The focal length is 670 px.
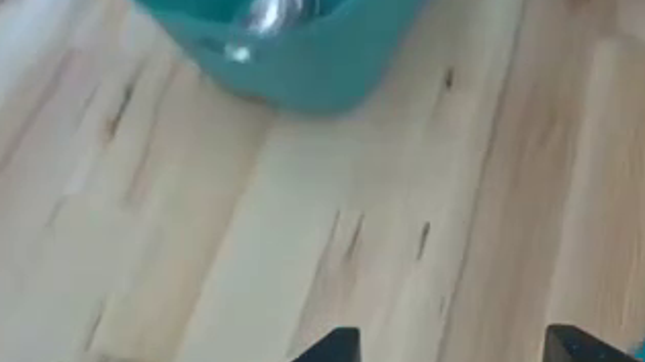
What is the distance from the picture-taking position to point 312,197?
27.6 centimetres

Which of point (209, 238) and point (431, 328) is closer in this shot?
point (431, 328)

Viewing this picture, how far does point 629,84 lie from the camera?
26.1cm

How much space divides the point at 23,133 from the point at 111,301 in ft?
0.378

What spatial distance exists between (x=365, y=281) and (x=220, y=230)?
68 millimetres

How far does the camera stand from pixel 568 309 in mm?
220

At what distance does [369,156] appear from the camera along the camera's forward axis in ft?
0.915

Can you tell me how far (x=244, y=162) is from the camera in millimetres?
296

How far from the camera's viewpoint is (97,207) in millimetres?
306

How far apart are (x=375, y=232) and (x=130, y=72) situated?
0.163 m

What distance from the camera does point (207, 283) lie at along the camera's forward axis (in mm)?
268

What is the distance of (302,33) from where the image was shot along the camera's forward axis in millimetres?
240

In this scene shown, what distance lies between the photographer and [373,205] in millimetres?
266

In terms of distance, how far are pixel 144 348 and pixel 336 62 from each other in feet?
0.436

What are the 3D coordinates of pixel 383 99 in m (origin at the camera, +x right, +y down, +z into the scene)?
(0.028, -0.035, 0.293)

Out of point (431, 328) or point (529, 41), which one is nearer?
point (431, 328)

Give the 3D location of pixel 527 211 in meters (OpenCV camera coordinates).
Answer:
(0.078, 0.012, 0.244)

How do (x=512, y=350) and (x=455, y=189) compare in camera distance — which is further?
(x=455, y=189)

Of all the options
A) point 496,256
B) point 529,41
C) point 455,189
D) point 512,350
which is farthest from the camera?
point 529,41

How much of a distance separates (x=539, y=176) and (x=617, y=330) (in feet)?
0.221

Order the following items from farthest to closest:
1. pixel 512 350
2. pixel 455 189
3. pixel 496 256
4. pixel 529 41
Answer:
pixel 529 41 → pixel 455 189 → pixel 496 256 → pixel 512 350

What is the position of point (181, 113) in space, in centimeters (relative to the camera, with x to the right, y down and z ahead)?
(-6.4, -3.0, 32.2)

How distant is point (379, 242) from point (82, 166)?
15.0 centimetres
